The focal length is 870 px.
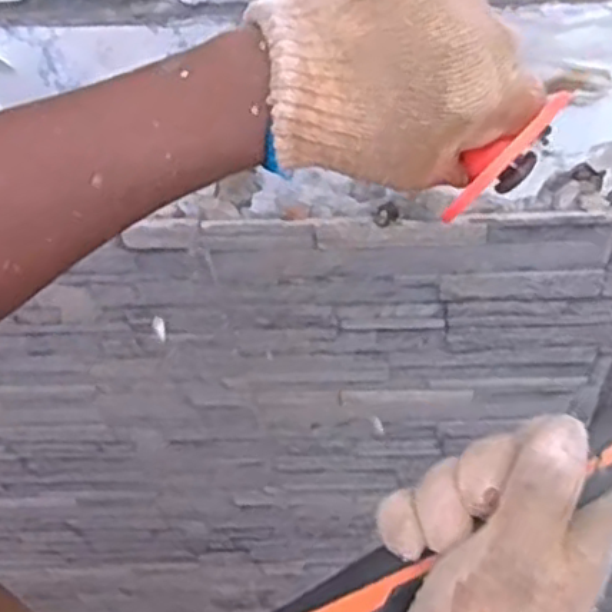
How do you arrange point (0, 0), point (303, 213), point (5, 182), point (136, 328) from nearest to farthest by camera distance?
point (5, 182) → point (0, 0) → point (303, 213) → point (136, 328)

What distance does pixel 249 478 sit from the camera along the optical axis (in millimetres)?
847

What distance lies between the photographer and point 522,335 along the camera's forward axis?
640 mm

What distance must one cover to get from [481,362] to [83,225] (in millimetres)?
393

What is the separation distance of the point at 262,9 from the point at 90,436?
529 millimetres

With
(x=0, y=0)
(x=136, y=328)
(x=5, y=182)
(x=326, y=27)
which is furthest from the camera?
(x=136, y=328)

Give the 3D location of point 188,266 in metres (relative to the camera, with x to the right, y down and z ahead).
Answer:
(-0.080, -0.026, 0.603)

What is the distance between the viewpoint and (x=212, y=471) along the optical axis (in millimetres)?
846

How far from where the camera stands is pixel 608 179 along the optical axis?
1.757 ft

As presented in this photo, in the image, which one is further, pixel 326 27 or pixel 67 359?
pixel 67 359

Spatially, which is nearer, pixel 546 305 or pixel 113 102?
pixel 113 102

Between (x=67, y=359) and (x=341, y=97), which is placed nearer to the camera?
(x=341, y=97)

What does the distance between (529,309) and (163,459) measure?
395 millimetres

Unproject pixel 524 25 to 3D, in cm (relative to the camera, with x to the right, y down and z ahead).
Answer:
(11.3, -14.4, 45.4)

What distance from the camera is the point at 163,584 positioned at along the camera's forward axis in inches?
42.24

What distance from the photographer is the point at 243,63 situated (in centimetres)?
37.0

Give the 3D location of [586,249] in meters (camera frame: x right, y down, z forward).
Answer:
(0.182, -0.036, 0.559)

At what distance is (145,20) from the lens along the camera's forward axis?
1.552ft

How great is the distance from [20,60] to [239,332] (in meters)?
0.25

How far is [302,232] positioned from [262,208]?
0.099 ft

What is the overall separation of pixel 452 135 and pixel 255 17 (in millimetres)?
96

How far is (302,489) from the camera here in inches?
33.37

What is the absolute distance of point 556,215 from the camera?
1.788ft
